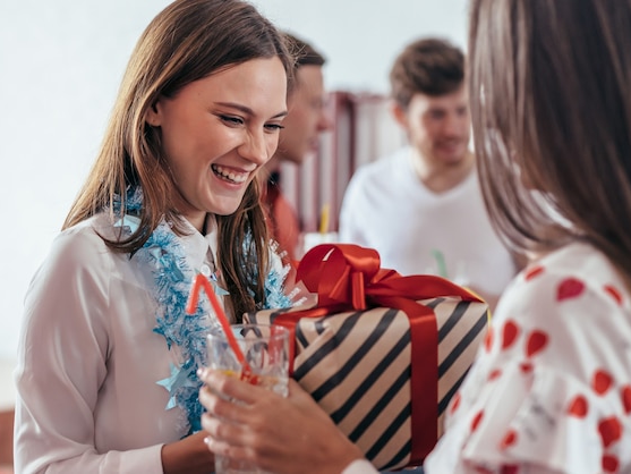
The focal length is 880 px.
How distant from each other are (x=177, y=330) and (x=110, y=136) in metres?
0.31

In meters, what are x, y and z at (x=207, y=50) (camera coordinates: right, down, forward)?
(-0.15, -0.26, 1.22)

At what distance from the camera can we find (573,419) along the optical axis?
70 cm

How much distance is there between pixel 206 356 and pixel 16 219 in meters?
2.80

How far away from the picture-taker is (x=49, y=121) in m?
3.60

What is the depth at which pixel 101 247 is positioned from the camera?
1.19 metres

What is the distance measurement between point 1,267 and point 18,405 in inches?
112

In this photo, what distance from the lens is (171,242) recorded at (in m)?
1.25

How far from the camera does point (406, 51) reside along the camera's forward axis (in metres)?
2.86

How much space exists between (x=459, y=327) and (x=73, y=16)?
9.66 ft

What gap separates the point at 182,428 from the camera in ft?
3.89

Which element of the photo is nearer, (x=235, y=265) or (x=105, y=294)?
(x=105, y=294)

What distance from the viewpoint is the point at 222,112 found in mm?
1224

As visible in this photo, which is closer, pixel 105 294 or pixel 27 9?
pixel 105 294

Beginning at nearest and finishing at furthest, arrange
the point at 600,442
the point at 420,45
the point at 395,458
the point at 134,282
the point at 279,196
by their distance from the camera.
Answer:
the point at 600,442 → the point at 395,458 → the point at 134,282 → the point at 279,196 → the point at 420,45

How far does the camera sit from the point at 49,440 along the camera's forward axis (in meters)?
1.13

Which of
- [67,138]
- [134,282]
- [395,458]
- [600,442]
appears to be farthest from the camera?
[67,138]

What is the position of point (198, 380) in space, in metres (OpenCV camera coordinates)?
(-0.16, 0.19, 1.18)

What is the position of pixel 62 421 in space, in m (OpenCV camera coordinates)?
(-0.32, 0.24, 1.14)

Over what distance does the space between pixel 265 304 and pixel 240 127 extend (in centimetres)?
28

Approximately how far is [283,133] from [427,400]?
164cm

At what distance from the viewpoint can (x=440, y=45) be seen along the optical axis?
2.83 m

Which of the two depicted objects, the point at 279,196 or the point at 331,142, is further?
the point at 331,142
